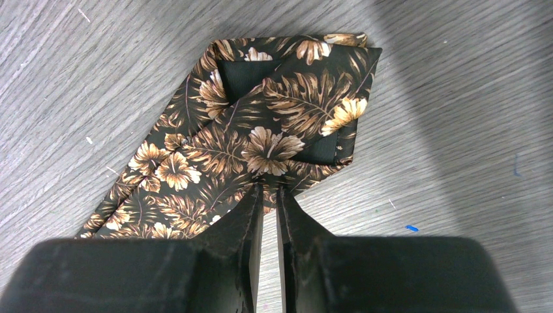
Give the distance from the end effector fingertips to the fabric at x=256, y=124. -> 43 millimeters.
